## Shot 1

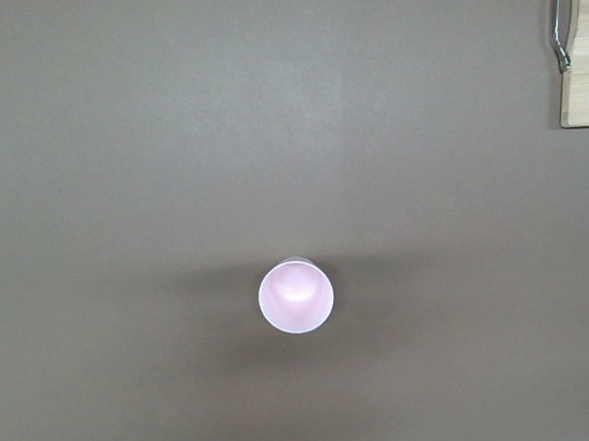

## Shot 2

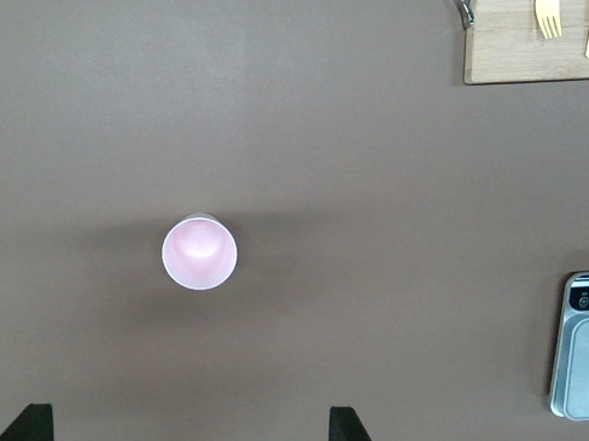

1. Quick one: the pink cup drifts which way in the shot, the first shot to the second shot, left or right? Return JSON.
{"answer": "left"}
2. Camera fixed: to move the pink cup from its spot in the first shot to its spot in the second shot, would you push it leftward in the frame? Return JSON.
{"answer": "yes"}
